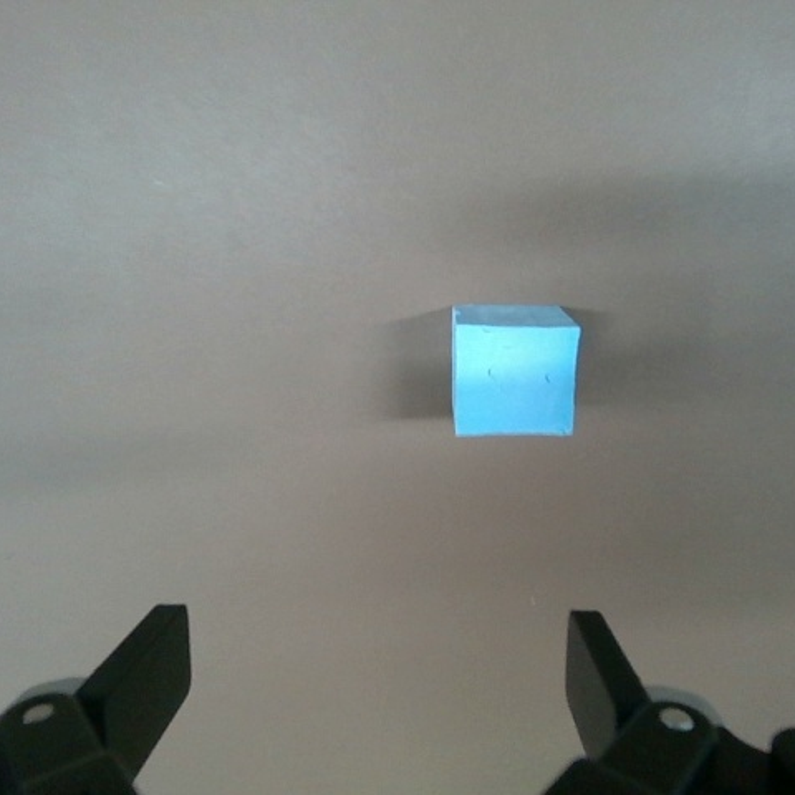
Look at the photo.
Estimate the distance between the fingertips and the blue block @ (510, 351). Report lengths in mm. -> 181 mm.
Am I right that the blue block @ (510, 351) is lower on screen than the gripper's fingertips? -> No.
